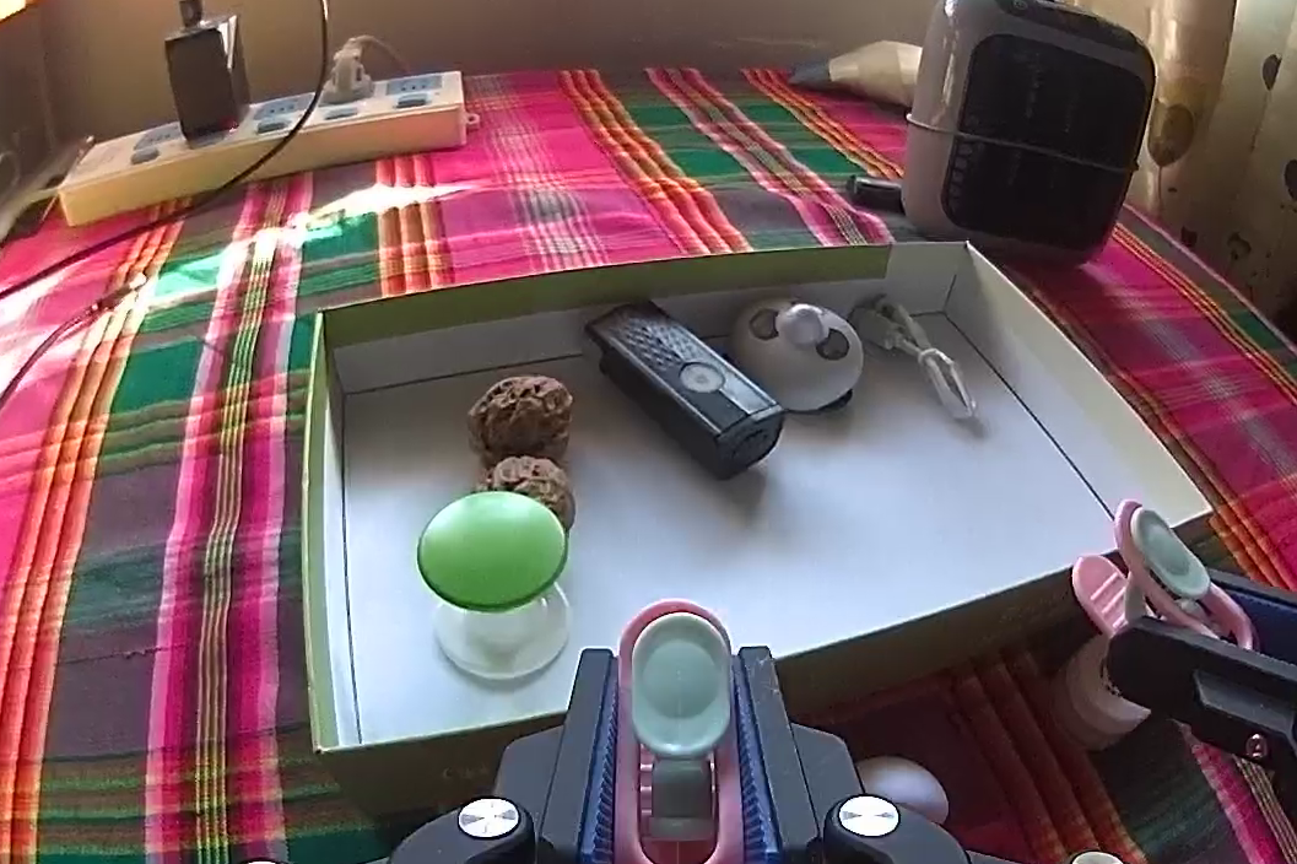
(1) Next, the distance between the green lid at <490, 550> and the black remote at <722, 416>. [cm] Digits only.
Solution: 8.0
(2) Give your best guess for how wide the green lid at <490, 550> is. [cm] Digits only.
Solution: 3.3
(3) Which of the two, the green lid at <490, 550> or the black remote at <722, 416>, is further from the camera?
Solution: black remote
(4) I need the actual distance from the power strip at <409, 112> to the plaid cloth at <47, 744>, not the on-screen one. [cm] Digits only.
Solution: 35.1
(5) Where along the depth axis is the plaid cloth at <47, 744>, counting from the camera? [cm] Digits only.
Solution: 14.2
